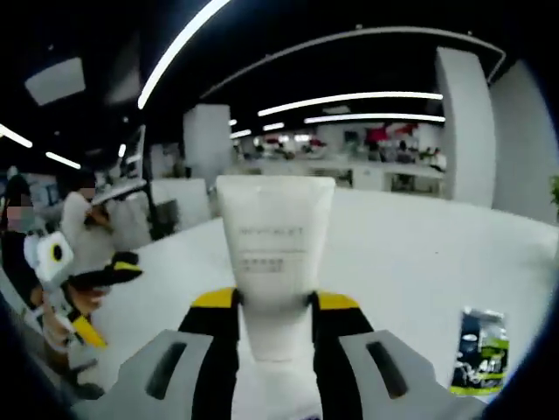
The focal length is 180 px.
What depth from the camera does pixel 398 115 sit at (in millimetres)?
3587

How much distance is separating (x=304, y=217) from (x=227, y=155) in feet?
14.955

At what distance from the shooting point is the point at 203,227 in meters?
0.621

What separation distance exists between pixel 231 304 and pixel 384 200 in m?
0.809

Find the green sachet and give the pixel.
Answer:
(480,350)

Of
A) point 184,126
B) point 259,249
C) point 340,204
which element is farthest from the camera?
point 184,126

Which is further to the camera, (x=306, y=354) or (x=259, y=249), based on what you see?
(x=306, y=354)

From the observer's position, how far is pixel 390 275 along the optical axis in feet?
0.939

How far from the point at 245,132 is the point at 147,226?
4.564 m

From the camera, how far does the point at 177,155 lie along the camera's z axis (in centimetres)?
441.6

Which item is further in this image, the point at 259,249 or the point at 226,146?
the point at 226,146

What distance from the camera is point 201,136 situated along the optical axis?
3.970 meters

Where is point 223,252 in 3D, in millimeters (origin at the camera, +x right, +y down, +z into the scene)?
(-136, 105, 443)

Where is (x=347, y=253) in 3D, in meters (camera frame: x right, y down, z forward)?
(0.155, 0.095, 0.384)

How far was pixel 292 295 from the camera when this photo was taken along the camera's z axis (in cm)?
10.1

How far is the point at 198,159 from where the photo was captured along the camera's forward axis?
13.312ft

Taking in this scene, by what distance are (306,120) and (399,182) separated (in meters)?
2.993

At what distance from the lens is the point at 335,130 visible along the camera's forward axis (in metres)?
4.578
